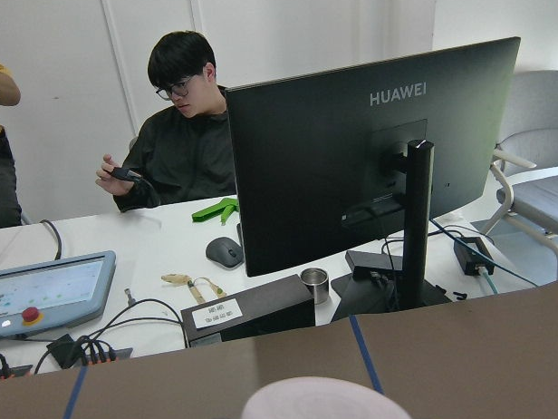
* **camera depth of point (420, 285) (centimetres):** 72
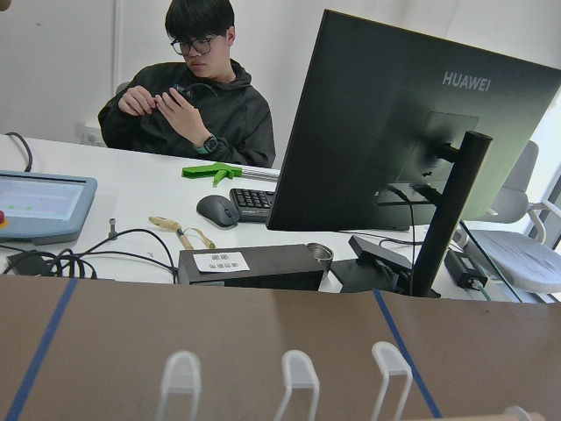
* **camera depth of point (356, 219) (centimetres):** 68
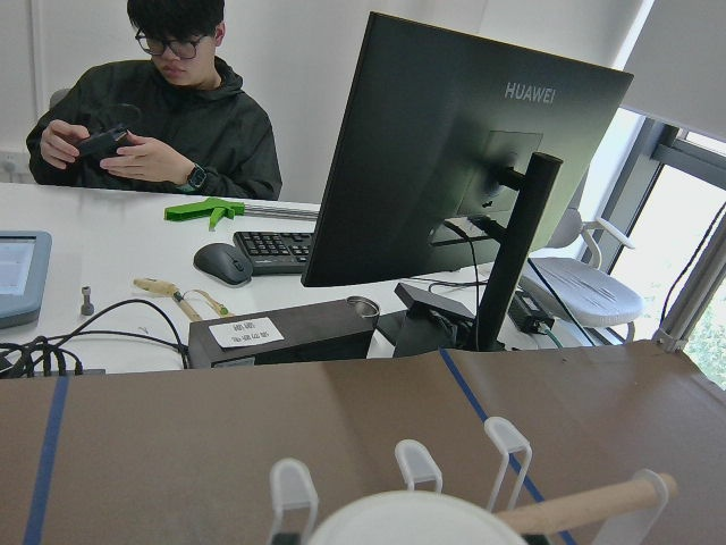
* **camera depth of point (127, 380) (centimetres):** 48
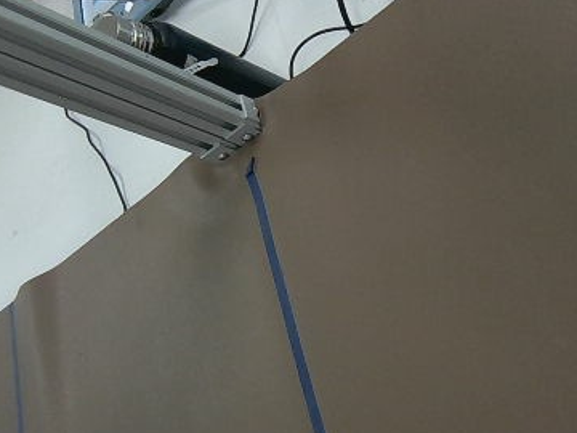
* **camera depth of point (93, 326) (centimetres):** 79
